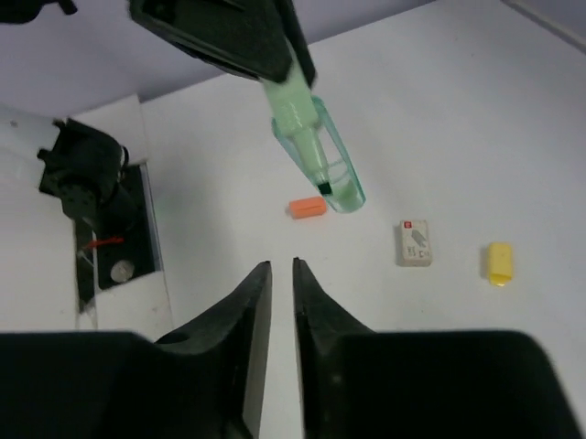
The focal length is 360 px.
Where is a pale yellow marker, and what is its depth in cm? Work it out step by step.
Pixel: (499, 251)
Endpoints: (500, 242), (500, 285)
Apparent span = 285 - 242 = 43 px
True span ~ 4.6 cm
Depth = focal length * true span / apparent span = 360 * 4.6 / 43 = 38.5 cm
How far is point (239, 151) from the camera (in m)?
0.538
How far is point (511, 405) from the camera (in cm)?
3.0
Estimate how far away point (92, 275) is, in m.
0.458
